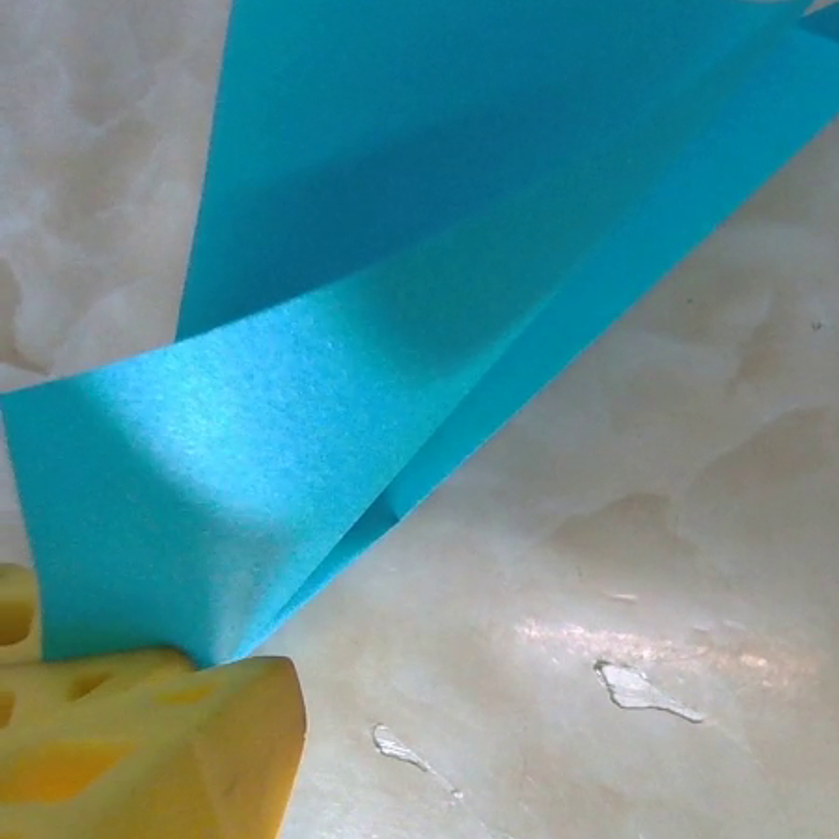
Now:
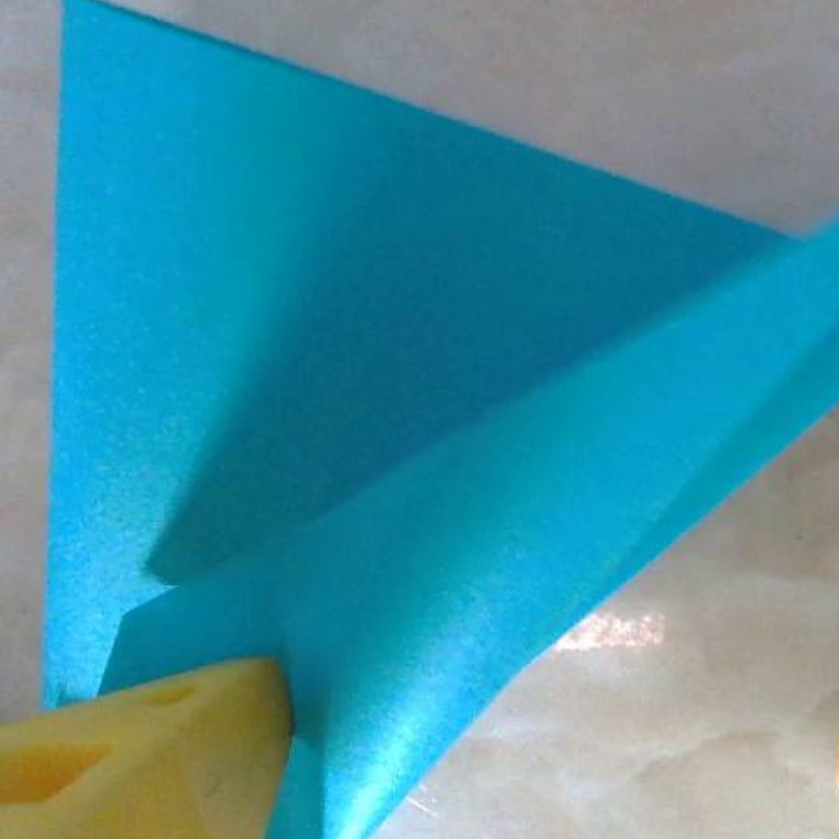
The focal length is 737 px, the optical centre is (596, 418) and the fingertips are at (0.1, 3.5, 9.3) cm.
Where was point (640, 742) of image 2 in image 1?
[556, 498]
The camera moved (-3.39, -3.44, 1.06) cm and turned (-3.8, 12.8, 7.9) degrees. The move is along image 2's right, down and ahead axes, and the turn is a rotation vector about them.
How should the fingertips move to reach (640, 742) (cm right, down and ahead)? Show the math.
In image 1: (556, 498)
Lens distortion: small
Corrected for the turn = (556, 498) rotated by (3.8, -12.8, -7.9) degrees = (396, 467)
Parallax in y = 467 - 742 = -275 px
Pixels from centre = 467 - 418 = 49 px
Depth = (focal length * move down - pixels from centre * move ahead) / parallax = (737 * (-3.44) - 49 * 1.06) / (-275) = (-2535.28 - 51.94) / (-275) = -2587.22 / (-275) = 9.4 cm
Right of the camera = (x - centre x) * depth / focal length = (640 - 596) * 9.4 / 737 = 0.6 cm
Down from the camera = (y - centre y) * depth / focal length = (742 - 418) * 9.4 / 737 = 4.1 cm
Offset = (right, down, depth) - fingertips = (0.6, 4.1, 9.4) - (0.1, 3.5, 9.3) = (0.5, 0.6, 0.1) cm
If I closed now, would that point be between the fingertips? yes
